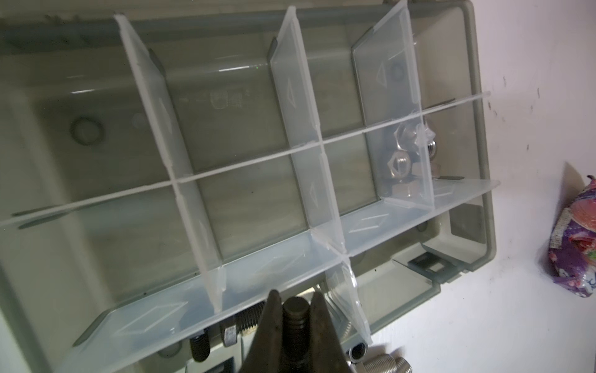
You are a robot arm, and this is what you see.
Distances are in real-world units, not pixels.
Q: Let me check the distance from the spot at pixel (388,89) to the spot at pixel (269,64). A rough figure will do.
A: 3 inches
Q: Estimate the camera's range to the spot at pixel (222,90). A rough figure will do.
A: 6 inches
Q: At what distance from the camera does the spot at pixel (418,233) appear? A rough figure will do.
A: 8 inches
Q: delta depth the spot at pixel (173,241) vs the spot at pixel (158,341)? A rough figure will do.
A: 2 inches
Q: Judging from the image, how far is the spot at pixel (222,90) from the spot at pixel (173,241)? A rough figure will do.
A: 4 inches
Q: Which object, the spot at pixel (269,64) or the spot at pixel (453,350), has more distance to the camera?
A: the spot at pixel (453,350)
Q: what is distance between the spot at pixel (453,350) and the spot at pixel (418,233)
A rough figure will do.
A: 6 inches
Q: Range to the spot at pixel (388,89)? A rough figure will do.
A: 6 inches
